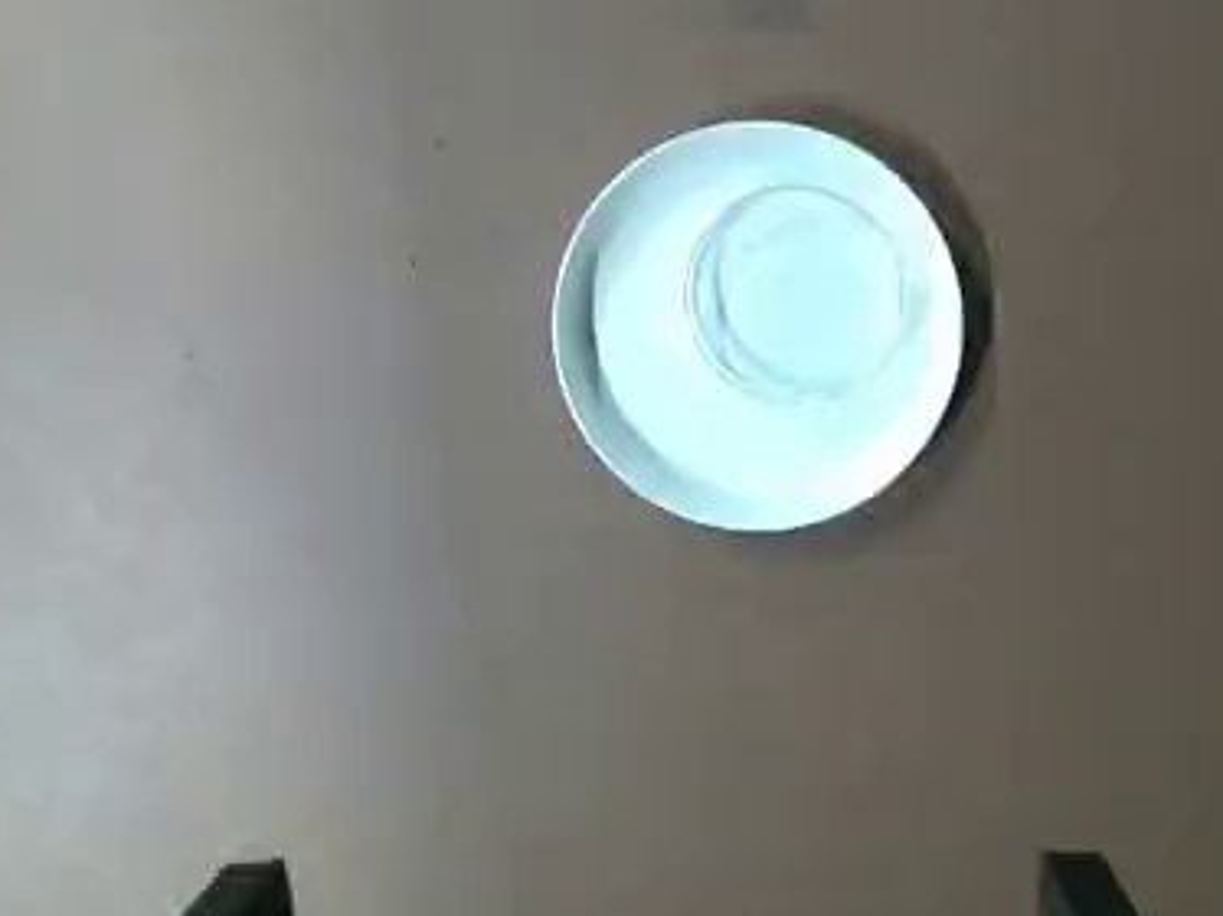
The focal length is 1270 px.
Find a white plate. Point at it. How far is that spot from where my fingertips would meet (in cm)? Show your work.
Where the fingertips would meet: at (677, 868), depth ≈ 15.6 cm
White plate: at (760, 289), depth ≈ 58.1 cm
Ahead = object depth − fingertip depth = 58.1 − 15.6 = 42.5 cm
Right of the fingertips ≈ 1.5 cm
Down from the fingertips ≈ -11.6 cm
Total distance = √(ahead² + right² + down²) = √(42.5² + 1.5² + (-11.6)²) = 44.1 cm
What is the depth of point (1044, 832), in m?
0.620
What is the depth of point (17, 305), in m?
0.590
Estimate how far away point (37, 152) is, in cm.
57.9
